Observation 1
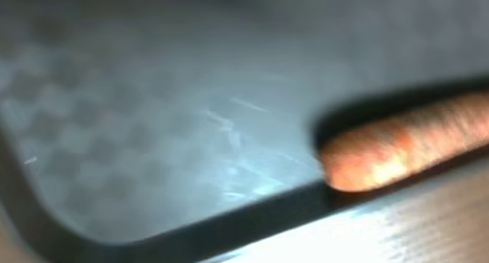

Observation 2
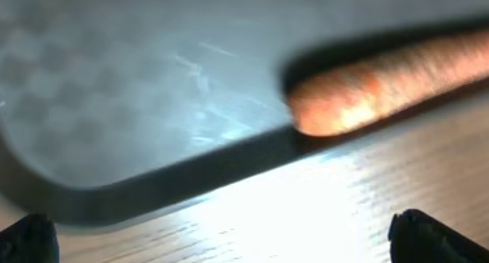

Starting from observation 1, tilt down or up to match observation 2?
down
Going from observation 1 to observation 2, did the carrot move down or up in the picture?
up
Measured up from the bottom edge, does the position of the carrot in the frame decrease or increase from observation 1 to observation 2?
increase
